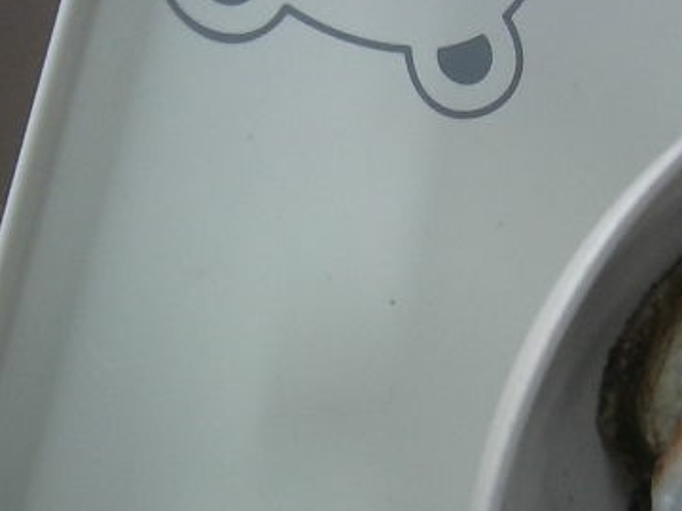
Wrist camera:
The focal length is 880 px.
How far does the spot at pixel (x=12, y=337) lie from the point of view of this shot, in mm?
224 millimetres
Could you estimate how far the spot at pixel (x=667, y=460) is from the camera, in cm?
15.3 centimetres
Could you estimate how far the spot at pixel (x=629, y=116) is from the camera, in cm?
26.3 centimetres
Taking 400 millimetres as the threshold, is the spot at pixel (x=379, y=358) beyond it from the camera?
nope
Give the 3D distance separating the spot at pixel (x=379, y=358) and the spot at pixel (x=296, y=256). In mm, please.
37 millimetres
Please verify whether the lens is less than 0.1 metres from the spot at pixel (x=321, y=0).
nope
